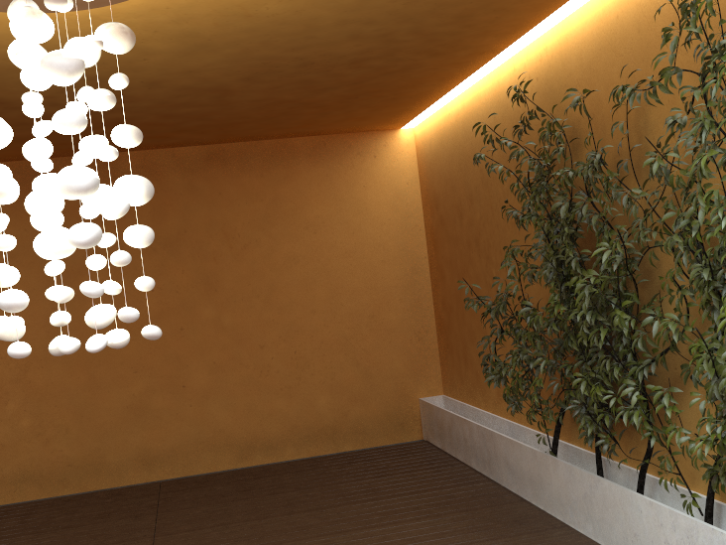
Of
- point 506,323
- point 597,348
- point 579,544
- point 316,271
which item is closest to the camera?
point 597,348

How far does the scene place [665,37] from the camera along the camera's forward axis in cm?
358

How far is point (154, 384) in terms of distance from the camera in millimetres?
7979

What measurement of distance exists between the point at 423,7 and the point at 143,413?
4.85 meters

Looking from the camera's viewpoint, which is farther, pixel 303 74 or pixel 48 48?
pixel 303 74

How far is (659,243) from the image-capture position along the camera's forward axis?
13.3 feet

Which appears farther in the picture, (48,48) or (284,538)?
(284,538)

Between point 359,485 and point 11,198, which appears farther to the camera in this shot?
point 359,485

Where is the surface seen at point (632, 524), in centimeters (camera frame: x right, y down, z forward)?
(138, 129, 447)

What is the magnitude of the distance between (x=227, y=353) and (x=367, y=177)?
213 cm

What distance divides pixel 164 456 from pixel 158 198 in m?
2.36

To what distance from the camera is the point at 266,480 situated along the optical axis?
7396 mm

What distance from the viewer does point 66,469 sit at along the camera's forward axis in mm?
7807

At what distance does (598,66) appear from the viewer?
15.9 feet

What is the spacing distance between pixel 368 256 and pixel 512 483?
296 cm

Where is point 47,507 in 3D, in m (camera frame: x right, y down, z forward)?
(-2.66, 1.98, 7.33)

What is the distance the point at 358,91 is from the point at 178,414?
3438 millimetres

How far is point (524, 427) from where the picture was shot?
646cm

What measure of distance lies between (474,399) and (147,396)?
2955 mm

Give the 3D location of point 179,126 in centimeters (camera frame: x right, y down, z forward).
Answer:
(-147, -117, 709)

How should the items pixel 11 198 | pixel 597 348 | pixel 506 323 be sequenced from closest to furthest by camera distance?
pixel 11 198 < pixel 597 348 < pixel 506 323

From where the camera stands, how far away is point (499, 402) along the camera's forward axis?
6.99 metres

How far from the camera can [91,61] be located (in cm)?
359
